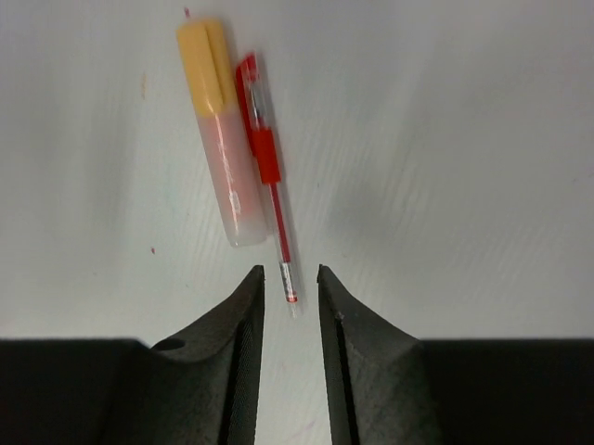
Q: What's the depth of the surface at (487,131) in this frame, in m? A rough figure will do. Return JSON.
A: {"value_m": 0.18}
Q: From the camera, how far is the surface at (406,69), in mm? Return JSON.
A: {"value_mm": 175}
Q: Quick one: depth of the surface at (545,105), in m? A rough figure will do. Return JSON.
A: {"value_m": 0.17}
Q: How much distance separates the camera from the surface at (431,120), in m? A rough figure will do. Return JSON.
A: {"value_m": 0.18}
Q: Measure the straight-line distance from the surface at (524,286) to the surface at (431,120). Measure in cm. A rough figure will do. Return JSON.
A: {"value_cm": 11}
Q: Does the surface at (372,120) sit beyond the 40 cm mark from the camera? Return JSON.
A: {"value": false}
